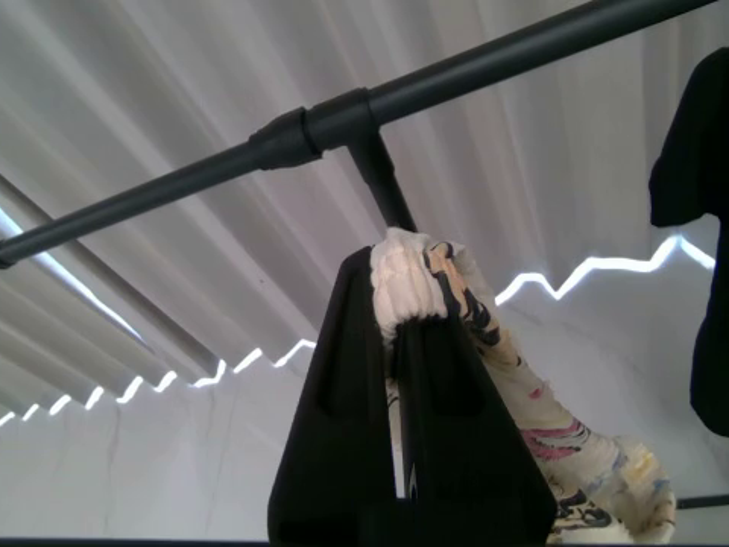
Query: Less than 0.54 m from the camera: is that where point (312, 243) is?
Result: no
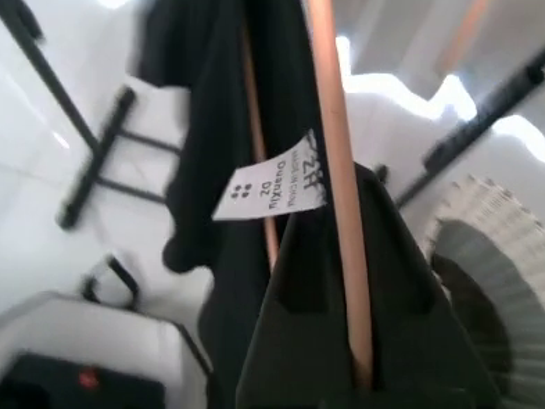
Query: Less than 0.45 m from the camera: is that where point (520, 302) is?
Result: no
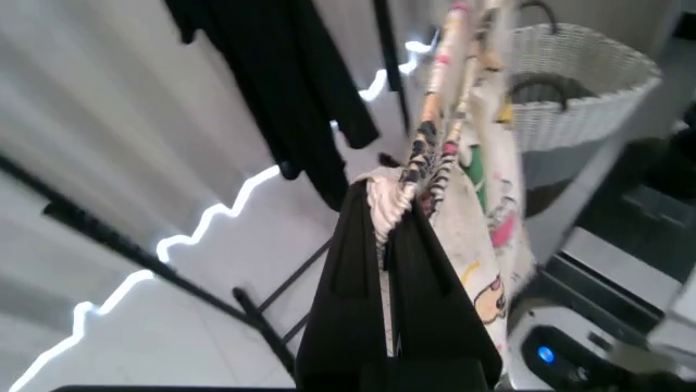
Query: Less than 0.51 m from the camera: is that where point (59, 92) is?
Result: no
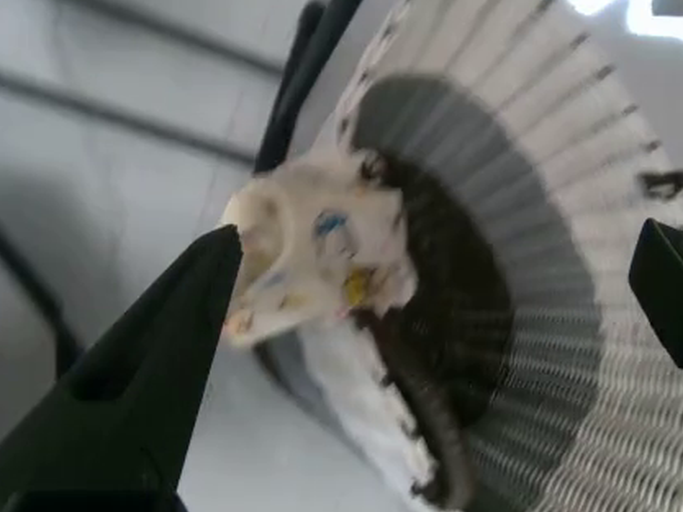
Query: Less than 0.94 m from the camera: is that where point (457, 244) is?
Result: yes
